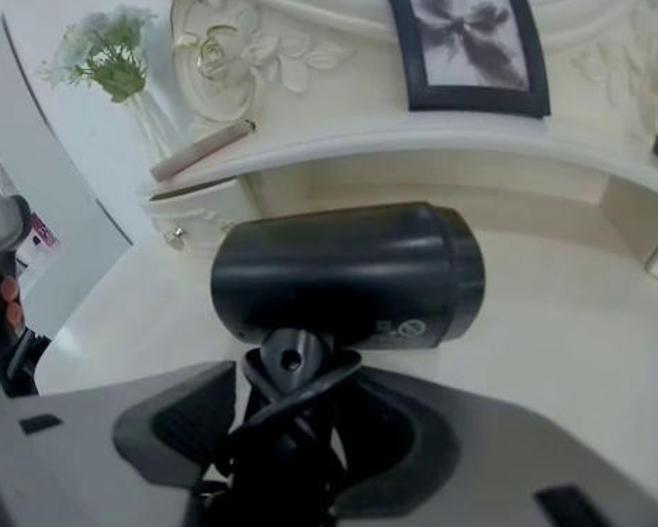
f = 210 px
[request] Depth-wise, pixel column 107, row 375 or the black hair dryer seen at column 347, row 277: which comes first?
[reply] The black hair dryer seen at column 347, row 277.
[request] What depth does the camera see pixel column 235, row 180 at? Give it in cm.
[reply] 13.9 centimetres.
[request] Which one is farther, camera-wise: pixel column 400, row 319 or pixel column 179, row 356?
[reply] Pixel column 179, row 356.
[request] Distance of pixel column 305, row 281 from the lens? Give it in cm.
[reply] 8.8 centimetres.
